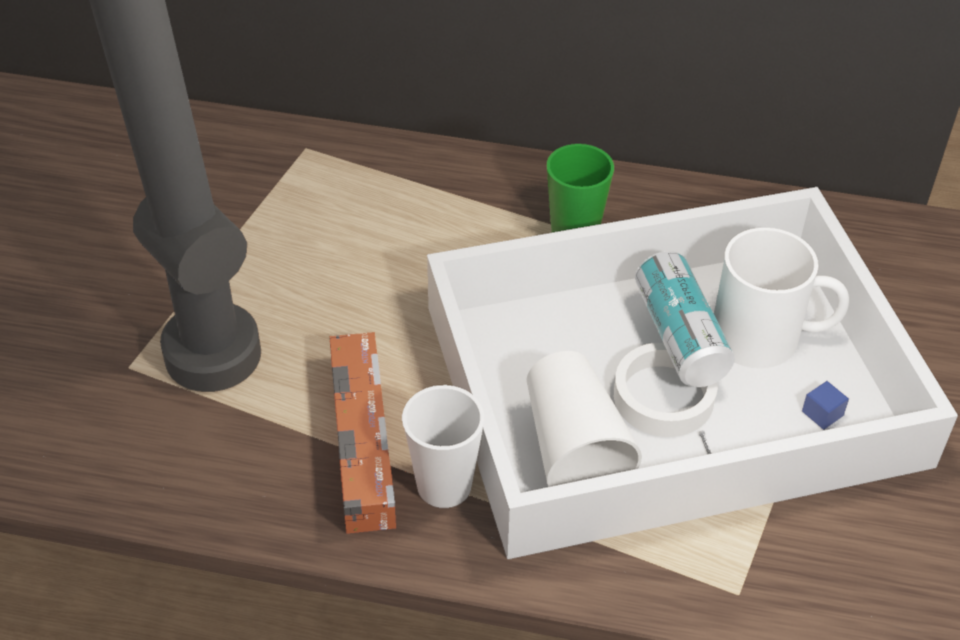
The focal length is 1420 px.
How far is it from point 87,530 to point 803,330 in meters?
0.696

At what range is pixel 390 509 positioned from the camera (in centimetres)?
120.6

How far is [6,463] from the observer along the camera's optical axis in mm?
1272

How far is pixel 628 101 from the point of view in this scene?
1801 millimetres

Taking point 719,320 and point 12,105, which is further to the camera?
point 12,105

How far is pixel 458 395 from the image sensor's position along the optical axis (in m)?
1.211

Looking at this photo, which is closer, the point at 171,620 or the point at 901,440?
the point at 901,440

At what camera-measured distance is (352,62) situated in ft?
6.058

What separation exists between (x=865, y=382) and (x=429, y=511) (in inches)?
17.11

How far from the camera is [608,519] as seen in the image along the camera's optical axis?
120.3cm

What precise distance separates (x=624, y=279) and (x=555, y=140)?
0.488m

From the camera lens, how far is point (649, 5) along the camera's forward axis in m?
1.690

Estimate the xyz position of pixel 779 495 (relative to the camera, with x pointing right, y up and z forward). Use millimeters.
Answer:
(263, -154, 1245)

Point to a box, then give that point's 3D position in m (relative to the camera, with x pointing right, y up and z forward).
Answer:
[362, 434], at (-0.103, -0.101, 1.247)

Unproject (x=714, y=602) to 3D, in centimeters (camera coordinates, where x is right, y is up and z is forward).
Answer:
(19.6, -23.6, 118.3)

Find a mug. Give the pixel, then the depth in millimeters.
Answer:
(770, 314), 1296 millimeters

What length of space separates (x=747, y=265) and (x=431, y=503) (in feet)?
1.268

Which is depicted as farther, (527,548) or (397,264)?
(397,264)

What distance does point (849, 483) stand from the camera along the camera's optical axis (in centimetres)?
126.0
